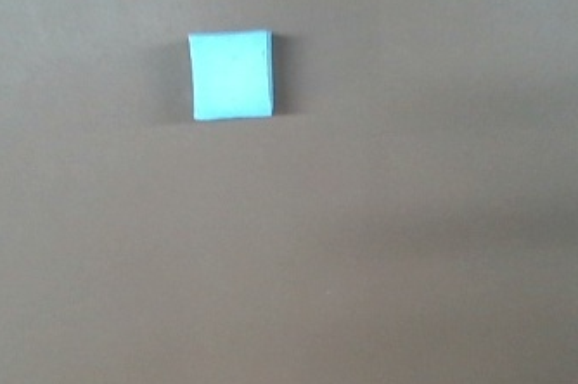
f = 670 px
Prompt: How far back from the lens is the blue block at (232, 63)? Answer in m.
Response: Roughly 0.488 meters.

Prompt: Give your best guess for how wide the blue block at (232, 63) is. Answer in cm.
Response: 5.7 centimeters

